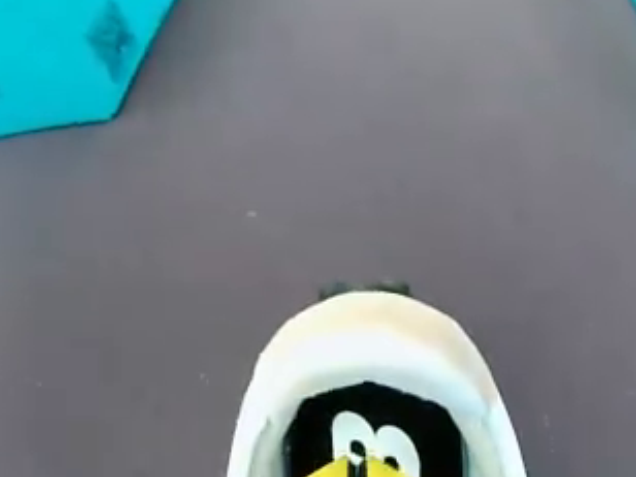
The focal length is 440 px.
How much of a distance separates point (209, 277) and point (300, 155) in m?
0.08

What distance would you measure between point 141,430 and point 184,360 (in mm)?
43

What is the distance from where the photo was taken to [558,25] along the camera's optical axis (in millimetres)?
272

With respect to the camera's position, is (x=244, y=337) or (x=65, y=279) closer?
(x=244, y=337)

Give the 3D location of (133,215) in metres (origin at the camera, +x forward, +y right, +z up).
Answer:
(0.235, -0.106, 0.016)

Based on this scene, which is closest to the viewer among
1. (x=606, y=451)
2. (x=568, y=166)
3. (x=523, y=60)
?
(x=606, y=451)

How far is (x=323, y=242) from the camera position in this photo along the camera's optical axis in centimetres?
21.6

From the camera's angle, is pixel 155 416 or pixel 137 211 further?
pixel 137 211

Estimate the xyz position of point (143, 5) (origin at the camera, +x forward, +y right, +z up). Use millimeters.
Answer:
(271, -130, 175)

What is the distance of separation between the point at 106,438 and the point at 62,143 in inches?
7.91

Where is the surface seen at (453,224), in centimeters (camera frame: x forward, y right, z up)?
(21.4, 6.8, 0.8)

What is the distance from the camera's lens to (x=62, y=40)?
205 millimetres

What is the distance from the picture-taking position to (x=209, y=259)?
8.63 inches

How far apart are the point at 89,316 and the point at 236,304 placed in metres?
0.09

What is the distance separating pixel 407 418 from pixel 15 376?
0.756ft

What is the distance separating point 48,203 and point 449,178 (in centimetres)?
24.9

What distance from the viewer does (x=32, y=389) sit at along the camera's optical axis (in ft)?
0.66

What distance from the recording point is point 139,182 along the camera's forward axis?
24.4 centimetres

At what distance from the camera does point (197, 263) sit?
219 mm

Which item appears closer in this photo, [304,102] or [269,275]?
[269,275]

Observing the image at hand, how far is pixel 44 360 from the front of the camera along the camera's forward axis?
0.21 metres

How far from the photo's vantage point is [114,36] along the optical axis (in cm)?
24.6

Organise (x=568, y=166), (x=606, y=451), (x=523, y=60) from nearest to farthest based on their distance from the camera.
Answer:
(x=606, y=451) → (x=568, y=166) → (x=523, y=60)
